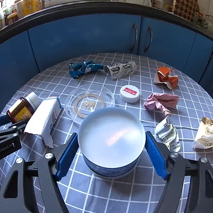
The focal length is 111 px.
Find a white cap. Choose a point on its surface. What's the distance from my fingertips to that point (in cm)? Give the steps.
Where the fingertips would meet: pixel (112, 134), depth ≈ 12.9 cm
White cap: pixel (129, 93), depth ≈ 20.4 cm
Ahead = object depth - fingertip depth = 20.4 - 12.9 = 7.5 cm
Right of the fingertips ≈ 3.4 cm
Down from the fingertips ≈ -5.6 cm
Distance = √(ahead² + right² + down²) = √(7.5² + 3.4² + (-5.6)²) = 10.0 cm
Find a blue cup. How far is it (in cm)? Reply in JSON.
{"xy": [111, 141], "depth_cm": 10.9}
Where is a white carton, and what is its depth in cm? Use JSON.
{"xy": [44, 119], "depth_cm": 13.9}
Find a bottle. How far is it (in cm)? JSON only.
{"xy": [21, 112], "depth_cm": 13.6}
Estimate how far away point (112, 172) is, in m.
0.100
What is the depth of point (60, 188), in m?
0.104
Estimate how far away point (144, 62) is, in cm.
31.1
